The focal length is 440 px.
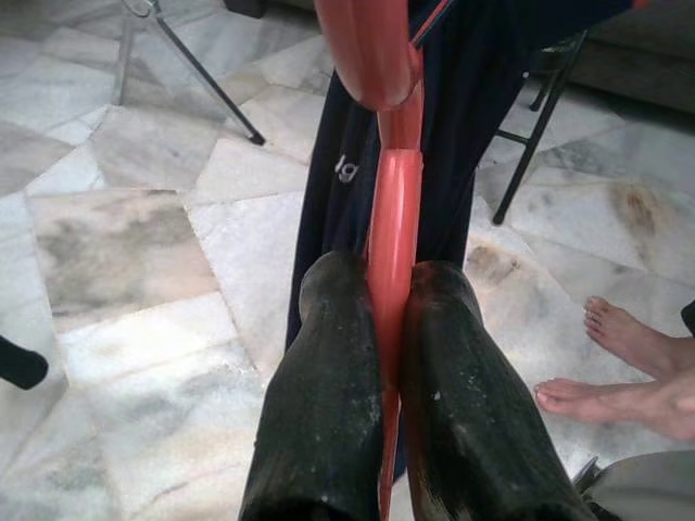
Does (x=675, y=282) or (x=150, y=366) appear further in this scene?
(x=675, y=282)

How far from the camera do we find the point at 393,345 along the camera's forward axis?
0.082 meters

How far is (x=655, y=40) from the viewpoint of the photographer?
92.4cm

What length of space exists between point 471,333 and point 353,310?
0.019 m

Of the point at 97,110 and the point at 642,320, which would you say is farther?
the point at 97,110

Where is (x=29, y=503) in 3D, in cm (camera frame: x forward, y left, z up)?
(65.2, 47.0, -35.9)

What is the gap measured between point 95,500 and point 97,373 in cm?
19.7

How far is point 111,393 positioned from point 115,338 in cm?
9.9

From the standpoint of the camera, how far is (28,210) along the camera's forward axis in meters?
0.911

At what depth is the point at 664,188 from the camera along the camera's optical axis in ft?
3.334

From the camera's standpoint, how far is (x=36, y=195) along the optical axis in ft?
3.052

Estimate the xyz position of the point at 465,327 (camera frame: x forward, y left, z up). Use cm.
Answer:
(6.8, -1.9, -1.0)

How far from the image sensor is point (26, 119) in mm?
1036

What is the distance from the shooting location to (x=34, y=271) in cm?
83.8

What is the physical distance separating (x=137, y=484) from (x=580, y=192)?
3.468ft

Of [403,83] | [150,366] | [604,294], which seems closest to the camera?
[403,83]

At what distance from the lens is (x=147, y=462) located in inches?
27.01

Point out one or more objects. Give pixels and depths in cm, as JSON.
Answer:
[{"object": "red bar", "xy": [389, 218], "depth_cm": 8.6}]
